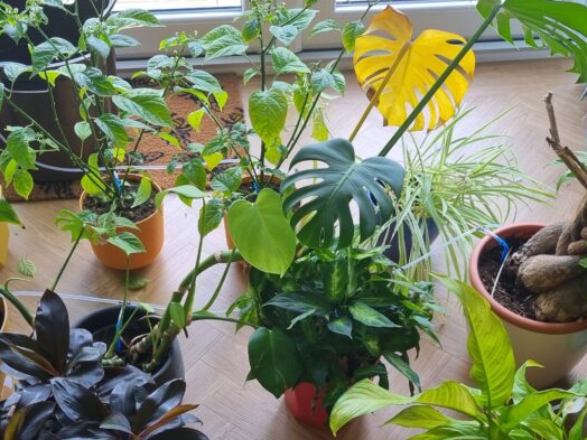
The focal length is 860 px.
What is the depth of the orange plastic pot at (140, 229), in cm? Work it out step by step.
Endpoints: (127, 173), (127, 273)
Actual size ≈ 20.5 cm
Apparent size = 273 - 173 = 100 px
Depth = focal length · actual size / apparent size = 860 · 20.5 / 100 = 176.3 cm
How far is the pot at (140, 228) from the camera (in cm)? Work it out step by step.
Endpoints: (127, 173), (127, 273)
Actual size ≈ 20.5 cm
Apparent size = 273 - 173 = 100 px
Depth = focal length · actual size / apparent size = 860 · 20.5 / 100 = 176.3 cm
